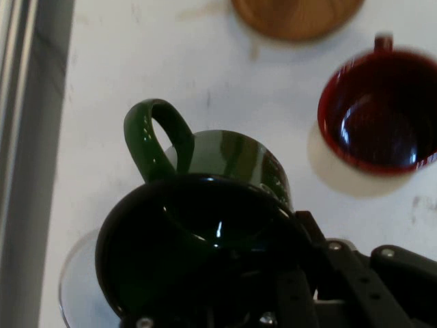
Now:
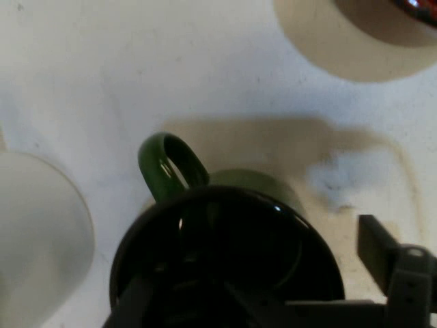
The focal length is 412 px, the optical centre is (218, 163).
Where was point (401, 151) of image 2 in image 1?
[385, 241]
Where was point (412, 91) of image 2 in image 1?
[386, 208]
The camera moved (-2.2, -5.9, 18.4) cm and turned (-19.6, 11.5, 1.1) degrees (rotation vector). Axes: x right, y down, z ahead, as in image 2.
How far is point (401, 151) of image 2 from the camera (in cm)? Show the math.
In image 1: (385, 241)
Lens distortion: small
With the camera's turn undone = (385, 241) rotated by (19.6, -11.5, -1.1) degrees = (294, 96)
Parallax in x = 294 − 401 = -107 px
Pixels from centre = 294 − 218 = 76 px
Depth = (focal length × move right − pixels from centre × move ahead) / parallax = (412 × (-2.2) − 76 × 18.4) / (-107) = (-906.4 − 1398.4) / (-107) = -2304.8 / (-107) = 21.5 cm
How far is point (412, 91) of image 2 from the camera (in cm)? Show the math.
In image 1: (386, 208)
Lens distortion: small
With the camera's turn undone = (386, 208) rotated by (19.6, -11.5, -1.1) degrees = (297, 64)
Parallax in x = 297 − 412 = -115 px
Pixels from centre = 297 − 218 = 79 px
Depth = (focal length × move right − pixels from centre × move ahead) / parallax = (412 × (-2.2) − 79 × 18.4) / (-115) = (-906.4 − 1453.6) / (-115) = -2360 / (-115) = 20.5 cm
